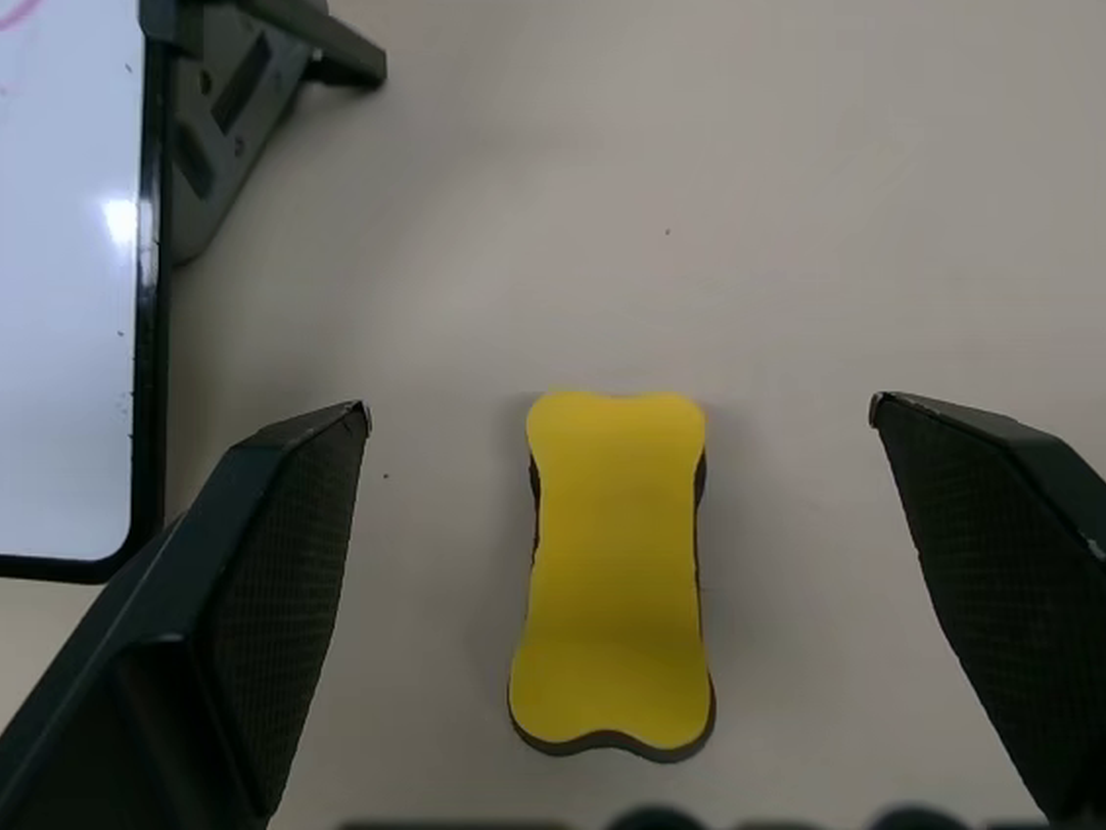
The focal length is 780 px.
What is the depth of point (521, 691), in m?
0.141
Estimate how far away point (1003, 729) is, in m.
0.075
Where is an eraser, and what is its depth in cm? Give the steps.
Location: (617, 566)
Endpoints: (611, 747), (619, 397)
Size in the image = √((619 - 611)² + (747 - 397)²) = 350 px
Actual size ≈ 7.0 cm
Distance from the camera = focal length · actual size / size in the image = 780 · 7.0 / 350 = 15.6 cm
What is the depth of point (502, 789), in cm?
14.3
